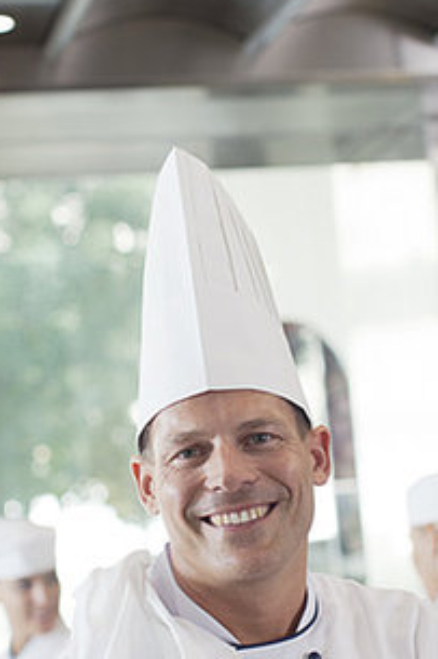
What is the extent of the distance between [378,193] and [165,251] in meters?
1.73

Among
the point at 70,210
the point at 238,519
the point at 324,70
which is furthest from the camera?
the point at 70,210

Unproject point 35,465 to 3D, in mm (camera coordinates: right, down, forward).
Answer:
(-395, 292, 3099)

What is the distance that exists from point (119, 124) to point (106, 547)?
2.80ft

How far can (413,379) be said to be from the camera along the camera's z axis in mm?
2808

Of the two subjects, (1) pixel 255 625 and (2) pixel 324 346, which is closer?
(1) pixel 255 625

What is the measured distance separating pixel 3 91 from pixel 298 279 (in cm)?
76

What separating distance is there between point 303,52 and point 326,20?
73mm

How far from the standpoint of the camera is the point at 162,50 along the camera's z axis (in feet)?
8.59

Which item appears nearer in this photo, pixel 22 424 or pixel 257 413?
pixel 257 413

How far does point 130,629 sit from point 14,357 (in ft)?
6.78

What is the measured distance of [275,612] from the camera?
1.21 meters

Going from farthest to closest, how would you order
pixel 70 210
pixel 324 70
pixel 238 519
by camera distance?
pixel 70 210
pixel 324 70
pixel 238 519

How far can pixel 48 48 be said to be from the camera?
2.57 meters

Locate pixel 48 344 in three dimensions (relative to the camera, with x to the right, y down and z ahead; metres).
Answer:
(-0.38, 0.03, 3.22)

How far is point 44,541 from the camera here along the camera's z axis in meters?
2.74

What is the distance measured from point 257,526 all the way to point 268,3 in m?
1.45

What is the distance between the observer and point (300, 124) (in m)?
2.92

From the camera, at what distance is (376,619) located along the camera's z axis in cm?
126

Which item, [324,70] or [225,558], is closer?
[225,558]

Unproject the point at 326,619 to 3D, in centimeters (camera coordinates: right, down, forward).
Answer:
(9, 25, 124)

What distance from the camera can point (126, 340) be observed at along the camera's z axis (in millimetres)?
3287

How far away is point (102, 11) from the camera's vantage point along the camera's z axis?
2.54m
